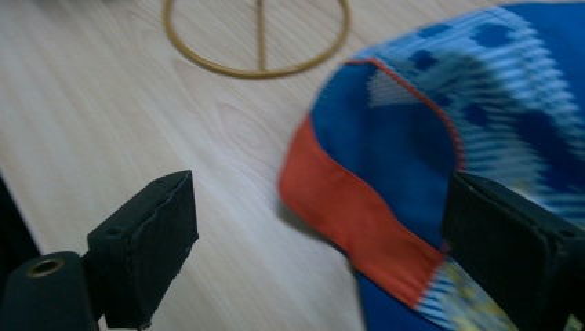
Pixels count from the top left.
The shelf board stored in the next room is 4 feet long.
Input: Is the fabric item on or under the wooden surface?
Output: On
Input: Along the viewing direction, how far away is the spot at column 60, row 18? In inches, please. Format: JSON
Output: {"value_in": 9.5}
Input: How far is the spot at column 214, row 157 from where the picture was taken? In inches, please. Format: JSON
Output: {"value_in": 7.7}
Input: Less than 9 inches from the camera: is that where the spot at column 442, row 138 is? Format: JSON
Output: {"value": true}
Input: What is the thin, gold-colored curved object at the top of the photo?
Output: It looks like a round wire frame with a bar across it.
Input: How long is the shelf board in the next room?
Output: The shelf board is 4 feet long.
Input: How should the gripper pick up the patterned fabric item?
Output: Pinch a fold and lift gently.
